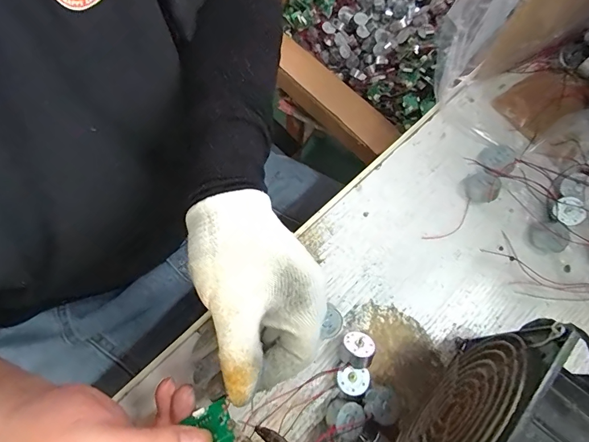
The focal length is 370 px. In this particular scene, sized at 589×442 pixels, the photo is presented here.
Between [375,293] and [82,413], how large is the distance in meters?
0.207

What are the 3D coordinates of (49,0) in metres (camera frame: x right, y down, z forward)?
(-0.131, -0.118, 0.199)

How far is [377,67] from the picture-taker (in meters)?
0.587

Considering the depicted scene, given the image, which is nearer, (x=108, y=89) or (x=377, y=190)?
(x=108, y=89)

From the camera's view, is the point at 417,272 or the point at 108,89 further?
the point at 417,272

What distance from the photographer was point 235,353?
20.0 cm

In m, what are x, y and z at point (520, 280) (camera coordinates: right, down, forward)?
(0.179, 0.047, 0.294)

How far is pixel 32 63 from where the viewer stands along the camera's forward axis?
21.1cm

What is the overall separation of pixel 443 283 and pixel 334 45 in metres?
0.478

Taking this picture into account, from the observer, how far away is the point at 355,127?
463 millimetres

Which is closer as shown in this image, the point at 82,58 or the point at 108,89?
the point at 82,58

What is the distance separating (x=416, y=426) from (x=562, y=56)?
0.352 m

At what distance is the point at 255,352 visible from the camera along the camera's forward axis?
205 millimetres

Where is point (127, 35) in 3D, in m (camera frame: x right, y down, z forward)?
(-0.110, -0.122, 0.244)

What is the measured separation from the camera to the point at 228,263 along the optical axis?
20.8cm

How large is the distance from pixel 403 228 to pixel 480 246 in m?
0.064

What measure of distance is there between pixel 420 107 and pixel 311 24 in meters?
0.250

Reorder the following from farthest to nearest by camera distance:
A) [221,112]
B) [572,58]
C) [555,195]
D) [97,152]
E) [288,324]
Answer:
[572,58] → [555,195] → [97,152] → [221,112] → [288,324]

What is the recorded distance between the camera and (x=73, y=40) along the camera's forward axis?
0.724 feet

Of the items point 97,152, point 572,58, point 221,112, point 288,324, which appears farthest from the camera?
point 572,58

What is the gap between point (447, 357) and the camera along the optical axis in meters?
0.279

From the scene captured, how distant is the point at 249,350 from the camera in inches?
7.97

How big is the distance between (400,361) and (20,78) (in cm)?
30.8
